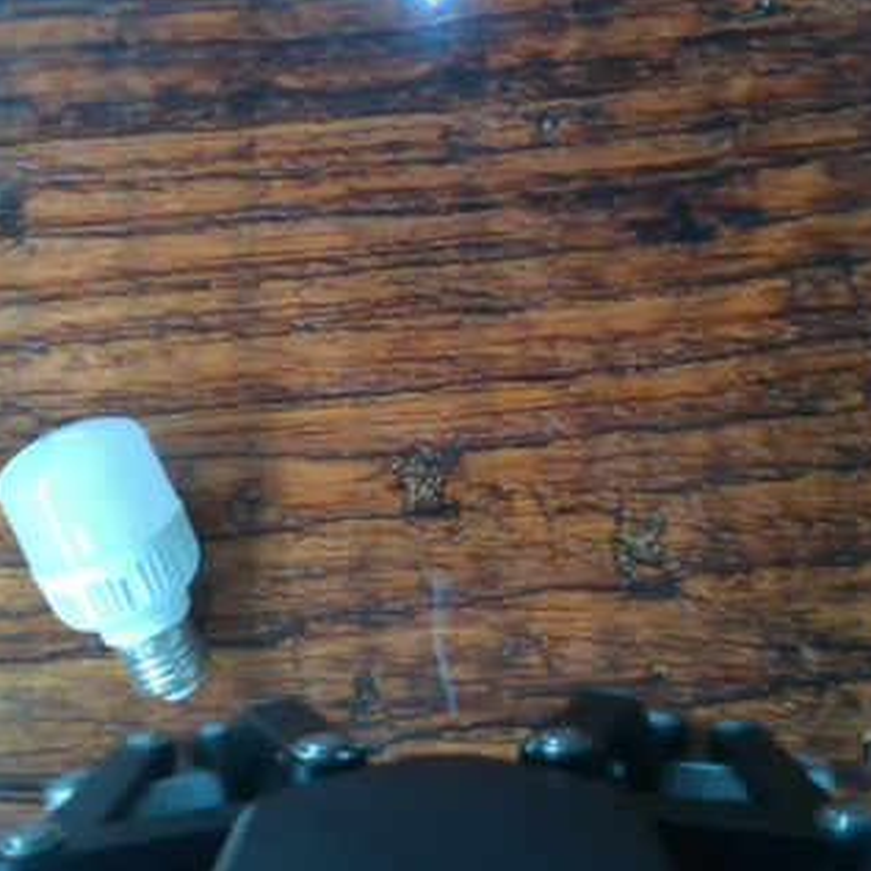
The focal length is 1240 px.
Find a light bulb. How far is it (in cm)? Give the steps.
Position in the image: (87, 499)
Edge pixels: (54, 432), (185, 694)
Size in pixels = √((185 - 54)² + (694 - 432)²) = 293 px
Actual size ≈ 9.7 cm
Distance from the camera = focal length · actual size / size in pixels = 1240 · 9.7 / 293 = 41.1 cm
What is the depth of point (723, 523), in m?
0.42
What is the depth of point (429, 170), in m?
0.43
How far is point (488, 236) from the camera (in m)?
0.43
